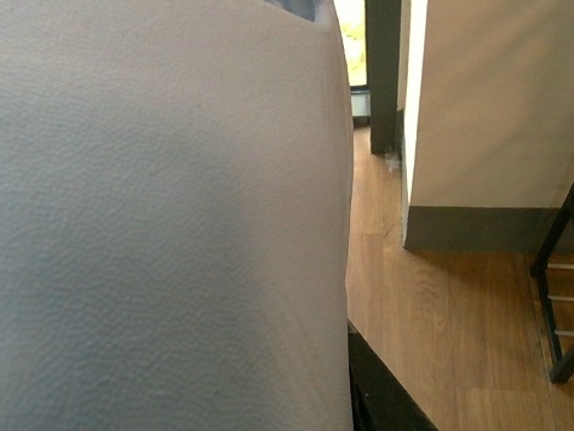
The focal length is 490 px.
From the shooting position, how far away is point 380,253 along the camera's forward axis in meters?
0.77

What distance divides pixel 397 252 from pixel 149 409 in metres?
0.74

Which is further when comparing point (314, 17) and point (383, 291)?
point (383, 291)

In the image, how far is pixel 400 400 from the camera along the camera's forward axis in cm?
7.4

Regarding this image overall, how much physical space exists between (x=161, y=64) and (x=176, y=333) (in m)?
0.04

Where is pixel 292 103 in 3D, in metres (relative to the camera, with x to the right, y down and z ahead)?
(0.001, -0.017, 0.075)

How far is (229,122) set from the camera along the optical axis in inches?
2.66

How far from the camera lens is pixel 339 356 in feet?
0.26

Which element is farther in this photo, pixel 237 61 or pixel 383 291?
pixel 383 291

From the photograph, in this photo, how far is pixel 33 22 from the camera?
0.06 metres

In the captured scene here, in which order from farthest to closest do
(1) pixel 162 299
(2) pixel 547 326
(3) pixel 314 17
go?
(2) pixel 547 326 → (3) pixel 314 17 → (1) pixel 162 299

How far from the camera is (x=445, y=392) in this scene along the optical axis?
624 millimetres

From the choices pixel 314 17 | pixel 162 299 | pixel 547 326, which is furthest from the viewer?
pixel 547 326

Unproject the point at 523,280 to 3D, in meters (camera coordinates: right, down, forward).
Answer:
(0.344, 0.095, 0.709)

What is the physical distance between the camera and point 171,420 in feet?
0.20

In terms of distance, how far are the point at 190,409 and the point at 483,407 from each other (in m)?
0.65

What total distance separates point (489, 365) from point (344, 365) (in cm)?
64.5

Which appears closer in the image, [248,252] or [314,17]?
[248,252]

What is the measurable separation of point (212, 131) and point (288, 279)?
23 millimetres

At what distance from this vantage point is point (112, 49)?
0.208ft

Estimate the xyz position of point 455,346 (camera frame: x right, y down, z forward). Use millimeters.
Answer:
(231, 180, 660)

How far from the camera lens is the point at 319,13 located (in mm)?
87
